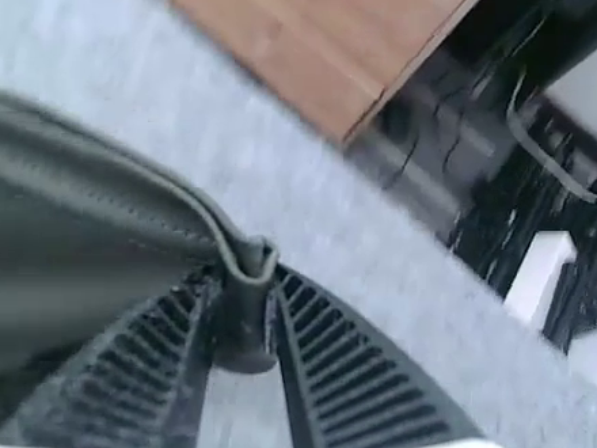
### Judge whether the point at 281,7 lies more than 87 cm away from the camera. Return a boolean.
True

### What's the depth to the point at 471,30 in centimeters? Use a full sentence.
The camera is separated from the point at 471,30 by 146.5 cm.

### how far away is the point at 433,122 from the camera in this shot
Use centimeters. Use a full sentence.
The distance between the camera and the point at 433,122 comes out to 156.4 cm.

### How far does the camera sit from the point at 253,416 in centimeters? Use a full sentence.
Relative to the camera, the point at 253,416 sits at a depth of 31.8 cm.

